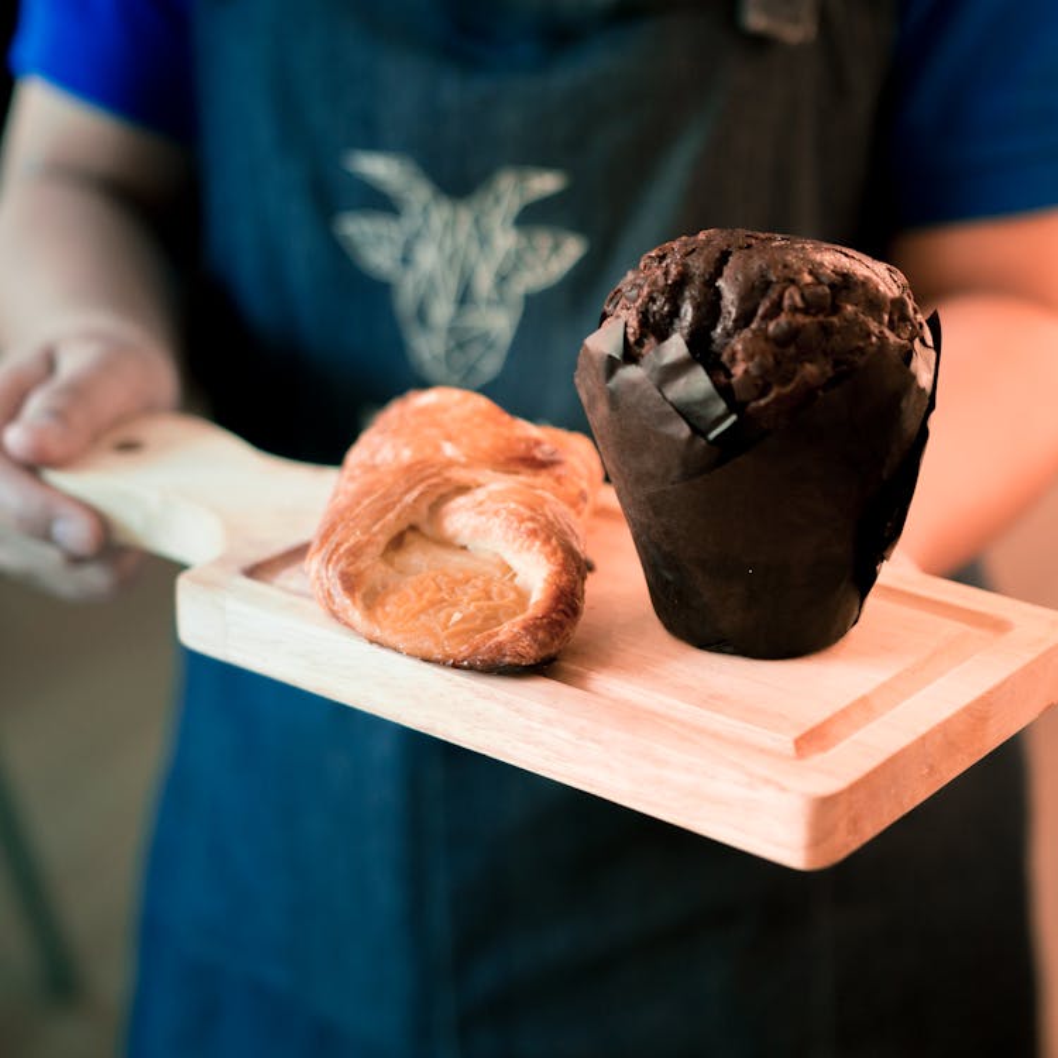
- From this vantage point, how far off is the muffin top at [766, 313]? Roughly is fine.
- Around 48 centimetres.
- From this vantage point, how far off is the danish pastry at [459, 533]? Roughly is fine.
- Around 56 centimetres.
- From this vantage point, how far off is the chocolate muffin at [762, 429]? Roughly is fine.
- Around 49 centimetres.
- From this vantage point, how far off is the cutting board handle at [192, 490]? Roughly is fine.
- Around 67 centimetres.
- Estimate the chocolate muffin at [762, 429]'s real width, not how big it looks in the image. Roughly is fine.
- Around 8 centimetres.
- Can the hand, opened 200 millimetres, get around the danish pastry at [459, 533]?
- Yes.
